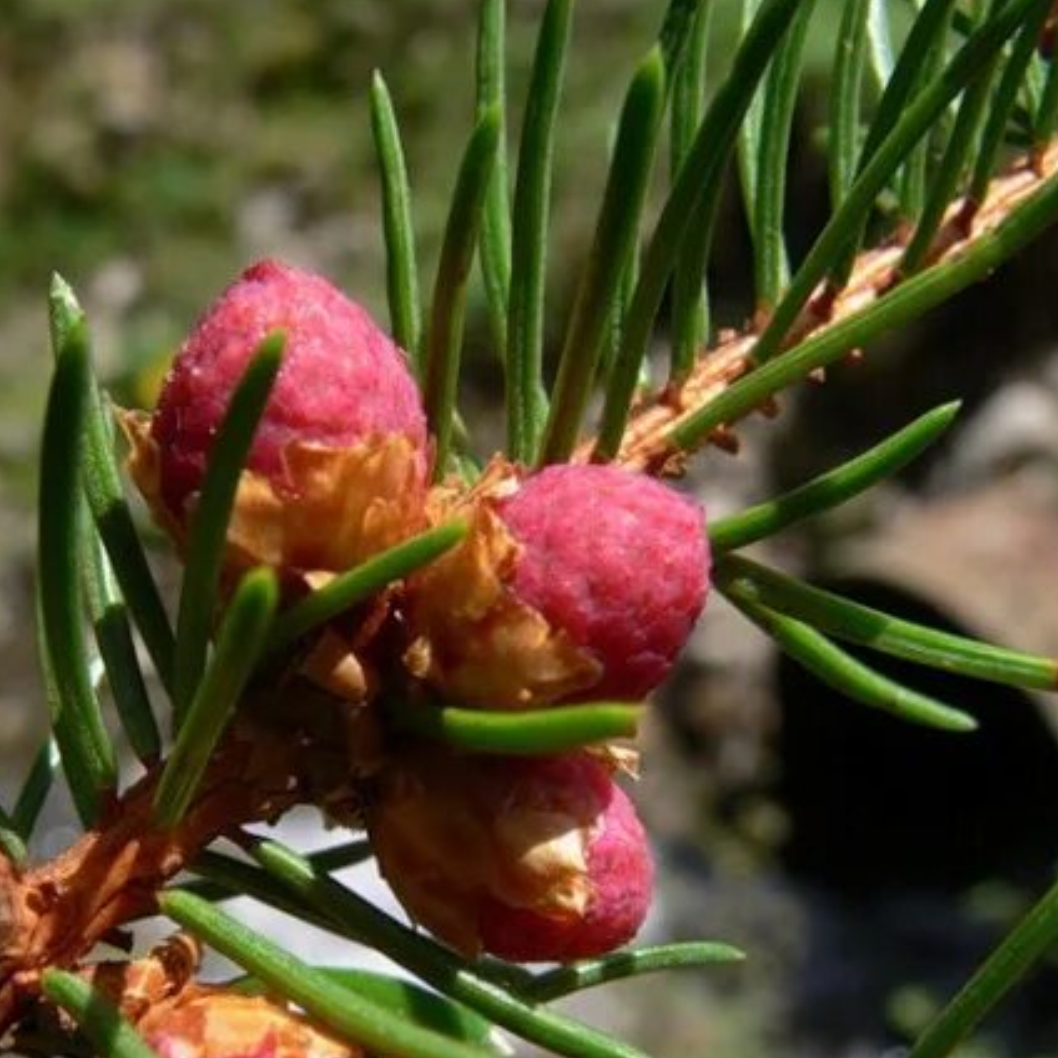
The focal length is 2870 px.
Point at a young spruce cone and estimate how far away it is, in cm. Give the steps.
Pixel: (303, 432)
Opposite edges: (225, 293), (363, 560)
Apparent size = √((363 - 225)² + (560 - 293)²) = 301 px
Real size ≈ 1.2 cm
Depth = focal length · real size / apparent size = 2870 · 1.2 / 301 = 11.4 cm
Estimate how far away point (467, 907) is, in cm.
11.5
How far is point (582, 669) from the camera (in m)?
0.110
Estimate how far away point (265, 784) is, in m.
0.118
